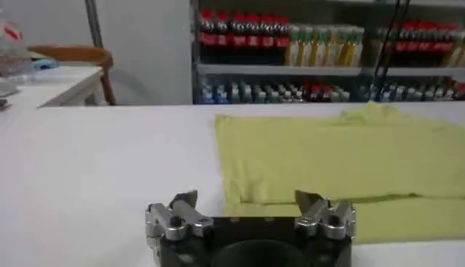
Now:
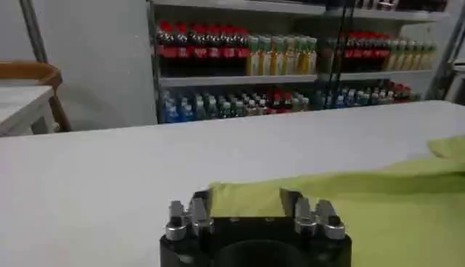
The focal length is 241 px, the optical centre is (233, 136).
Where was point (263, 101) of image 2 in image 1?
[300, 93]
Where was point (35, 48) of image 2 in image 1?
[93, 35]
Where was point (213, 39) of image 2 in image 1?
[252, 28]
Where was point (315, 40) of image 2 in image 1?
[363, 30]
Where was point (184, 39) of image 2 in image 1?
[224, 27]
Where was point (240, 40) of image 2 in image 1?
[281, 29]
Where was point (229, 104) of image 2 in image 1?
[264, 94]
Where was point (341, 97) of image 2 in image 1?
[388, 94]
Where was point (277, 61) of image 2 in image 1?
[318, 52]
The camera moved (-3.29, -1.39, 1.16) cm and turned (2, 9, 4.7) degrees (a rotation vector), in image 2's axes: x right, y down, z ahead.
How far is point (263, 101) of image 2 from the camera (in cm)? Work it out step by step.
Match in image 1: (300, 93)
Lens distortion: small
Corrected for the turn = (300, 93) rotated by (-2, -9, -4.7) degrees = (257, 99)
Shift in x = 257 − 263 = -6 px, too small to triangulate
Depth by eye ≈ 137.4 cm
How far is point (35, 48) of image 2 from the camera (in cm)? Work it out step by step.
Match in image 1: (93, 35)
Lens distortion: small
Corrected for the turn = (93, 35) rotated by (-2, -9, -4.7) degrees = (31, 48)
Shift in x = 31 − 35 = -4 px, too small to triangulate
Depth by eye ≈ 140.2 cm
